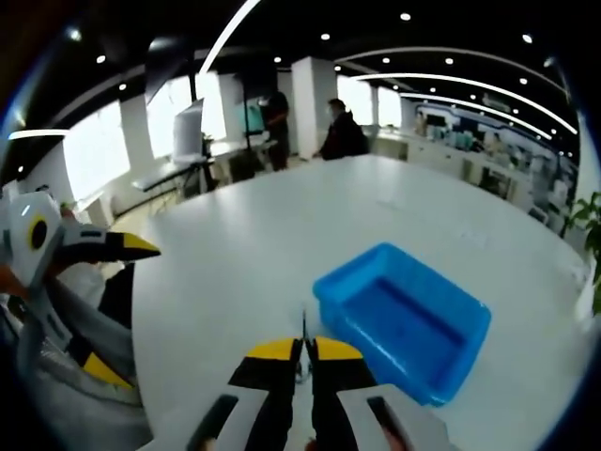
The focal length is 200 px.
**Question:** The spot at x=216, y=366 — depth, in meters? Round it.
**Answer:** 0.16 m.

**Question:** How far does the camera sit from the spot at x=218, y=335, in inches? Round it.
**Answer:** 8 in.

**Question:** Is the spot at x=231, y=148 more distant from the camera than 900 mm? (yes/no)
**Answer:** Yes.

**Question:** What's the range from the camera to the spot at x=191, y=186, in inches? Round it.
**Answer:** 72 in.

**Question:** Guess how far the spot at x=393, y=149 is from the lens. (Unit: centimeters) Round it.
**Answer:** 295 cm.

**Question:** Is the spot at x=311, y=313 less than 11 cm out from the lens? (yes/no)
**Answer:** No.

